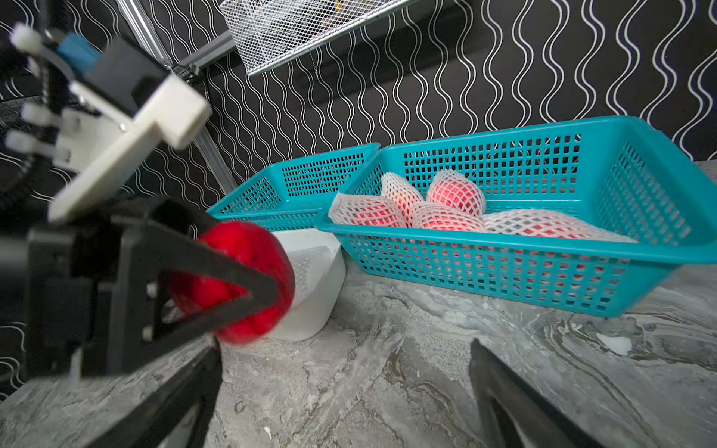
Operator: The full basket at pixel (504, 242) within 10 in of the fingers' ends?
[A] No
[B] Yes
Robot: [B]
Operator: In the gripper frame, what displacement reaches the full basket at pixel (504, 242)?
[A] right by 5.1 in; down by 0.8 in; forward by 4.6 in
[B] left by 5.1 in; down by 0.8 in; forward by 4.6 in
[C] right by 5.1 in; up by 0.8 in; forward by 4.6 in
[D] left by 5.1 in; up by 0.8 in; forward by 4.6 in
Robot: [A]
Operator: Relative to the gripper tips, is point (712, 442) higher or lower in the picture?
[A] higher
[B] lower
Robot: [B]
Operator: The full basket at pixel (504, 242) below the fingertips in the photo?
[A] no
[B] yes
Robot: [A]
